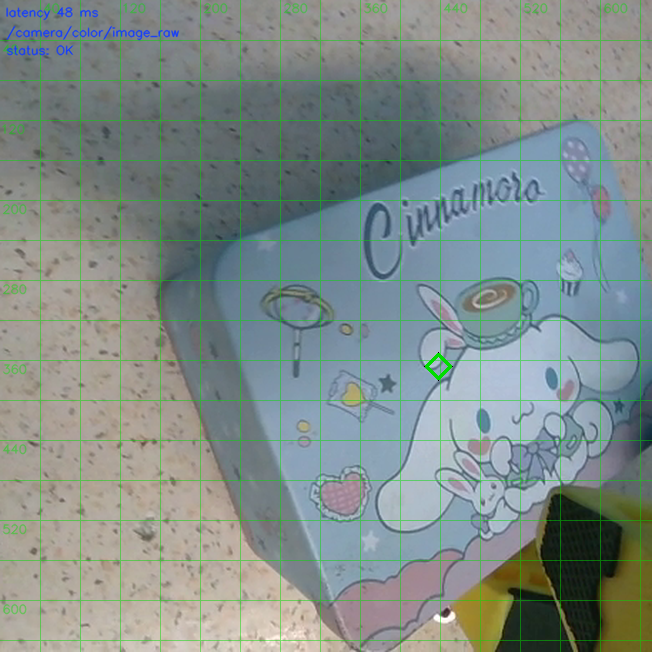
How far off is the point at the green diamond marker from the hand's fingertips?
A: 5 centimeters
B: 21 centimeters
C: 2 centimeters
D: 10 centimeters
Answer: D: 10 centimeters
